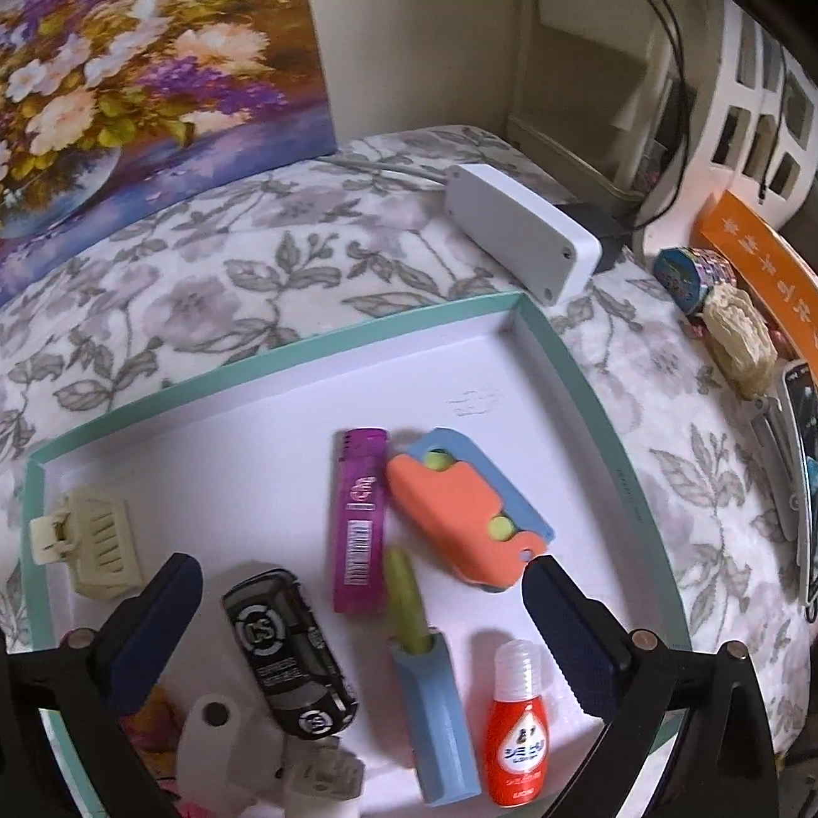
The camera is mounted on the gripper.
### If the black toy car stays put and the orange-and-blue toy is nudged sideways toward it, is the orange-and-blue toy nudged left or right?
left

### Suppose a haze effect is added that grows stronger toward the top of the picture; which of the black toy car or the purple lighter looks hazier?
the purple lighter

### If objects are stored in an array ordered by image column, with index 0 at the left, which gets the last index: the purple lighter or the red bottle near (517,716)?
the red bottle

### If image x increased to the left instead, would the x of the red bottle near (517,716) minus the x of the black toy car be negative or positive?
negative

